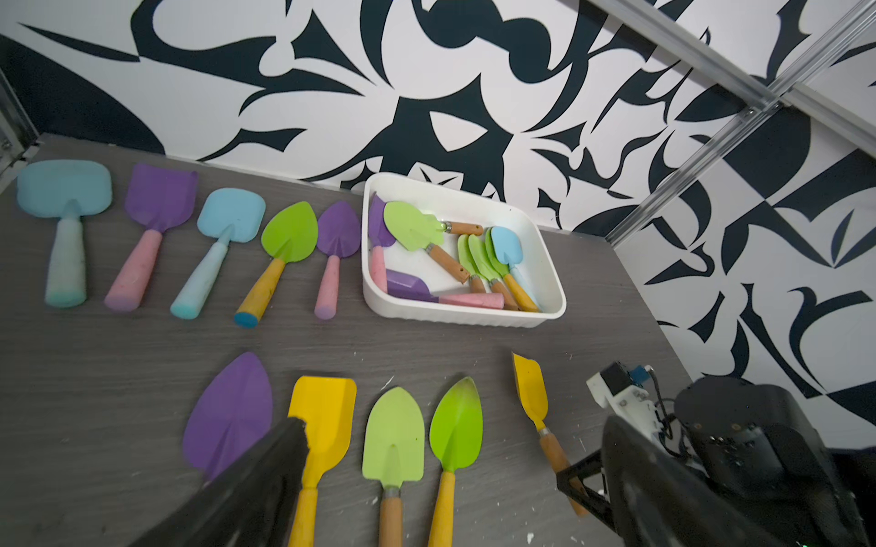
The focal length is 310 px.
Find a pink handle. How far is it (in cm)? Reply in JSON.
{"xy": [123, 299], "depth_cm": 31.0}
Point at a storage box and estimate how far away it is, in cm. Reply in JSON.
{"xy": [457, 206], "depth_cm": 60.6}
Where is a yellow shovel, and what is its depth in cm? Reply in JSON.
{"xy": [324, 397], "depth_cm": 34.1}
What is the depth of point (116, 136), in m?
0.444
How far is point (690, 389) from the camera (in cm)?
24.9
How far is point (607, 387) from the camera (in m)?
0.341
